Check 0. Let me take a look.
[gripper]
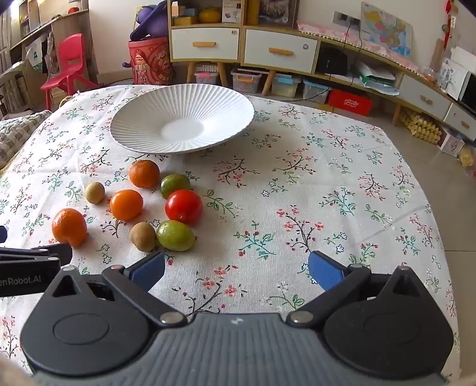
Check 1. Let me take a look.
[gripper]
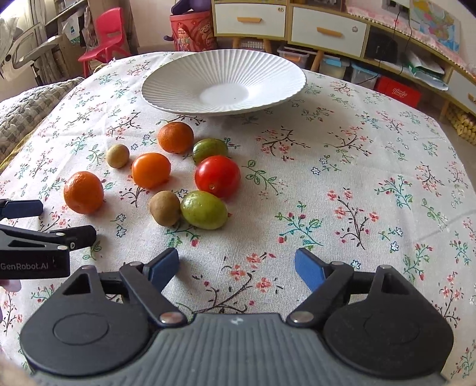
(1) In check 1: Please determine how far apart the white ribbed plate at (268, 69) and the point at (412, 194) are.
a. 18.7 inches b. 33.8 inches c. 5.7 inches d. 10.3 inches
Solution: d.
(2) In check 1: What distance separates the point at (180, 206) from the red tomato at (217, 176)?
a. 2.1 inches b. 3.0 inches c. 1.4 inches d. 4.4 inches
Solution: c.
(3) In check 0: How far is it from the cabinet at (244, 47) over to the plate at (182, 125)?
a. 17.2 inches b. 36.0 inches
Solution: b.
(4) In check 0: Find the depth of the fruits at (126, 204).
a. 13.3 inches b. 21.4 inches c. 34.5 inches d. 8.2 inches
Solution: d.
